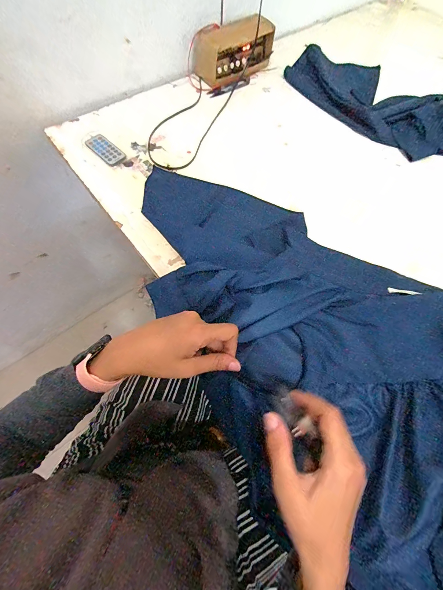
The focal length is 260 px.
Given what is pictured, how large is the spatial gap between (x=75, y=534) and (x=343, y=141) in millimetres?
806

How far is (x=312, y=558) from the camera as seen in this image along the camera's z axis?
0.705ft

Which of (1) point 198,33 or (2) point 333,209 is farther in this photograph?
(1) point 198,33

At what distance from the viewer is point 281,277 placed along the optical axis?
376 mm

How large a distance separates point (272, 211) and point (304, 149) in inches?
7.40

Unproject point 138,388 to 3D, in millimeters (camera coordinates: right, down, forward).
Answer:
(-158, 178, 497)

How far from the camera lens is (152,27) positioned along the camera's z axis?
1.745 ft

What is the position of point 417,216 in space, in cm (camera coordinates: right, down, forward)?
(37.4, -15.0, 49.7)

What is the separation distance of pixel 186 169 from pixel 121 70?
0.899 feet

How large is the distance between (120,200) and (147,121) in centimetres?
20.2

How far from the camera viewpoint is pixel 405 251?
464mm

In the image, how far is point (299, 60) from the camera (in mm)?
653

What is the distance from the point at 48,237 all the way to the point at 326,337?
0.783m

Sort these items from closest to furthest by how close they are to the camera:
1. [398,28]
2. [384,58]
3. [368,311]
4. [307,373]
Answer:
[307,373], [368,311], [384,58], [398,28]

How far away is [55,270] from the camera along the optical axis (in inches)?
32.97

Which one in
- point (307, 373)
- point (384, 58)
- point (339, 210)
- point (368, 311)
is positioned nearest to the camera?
point (307, 373)

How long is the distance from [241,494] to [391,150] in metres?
0.738

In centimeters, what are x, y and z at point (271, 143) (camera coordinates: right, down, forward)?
(10.8, -32.5, 55.9)

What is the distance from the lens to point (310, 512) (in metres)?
0.217

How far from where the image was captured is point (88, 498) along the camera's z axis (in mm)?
337

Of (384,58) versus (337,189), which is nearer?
(337,189)

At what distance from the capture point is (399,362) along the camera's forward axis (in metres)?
0.369

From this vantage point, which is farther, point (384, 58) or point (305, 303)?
point (384, 58)
